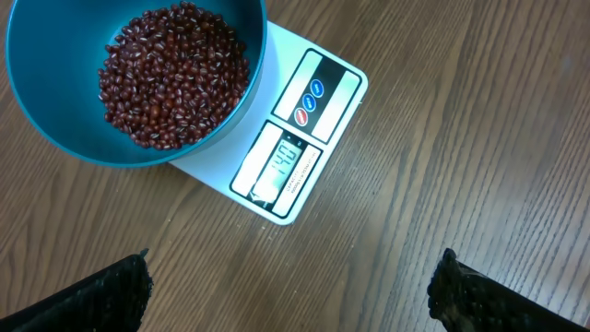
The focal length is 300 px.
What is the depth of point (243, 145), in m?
0.26
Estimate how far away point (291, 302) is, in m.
0.26
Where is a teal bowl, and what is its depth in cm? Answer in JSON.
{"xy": [60, 32], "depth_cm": 21.3}
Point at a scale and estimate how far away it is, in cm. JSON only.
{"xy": [263, 165], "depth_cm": 25.4}
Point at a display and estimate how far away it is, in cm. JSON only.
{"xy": [286, 156], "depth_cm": 25.4}
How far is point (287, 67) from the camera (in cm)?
25.8
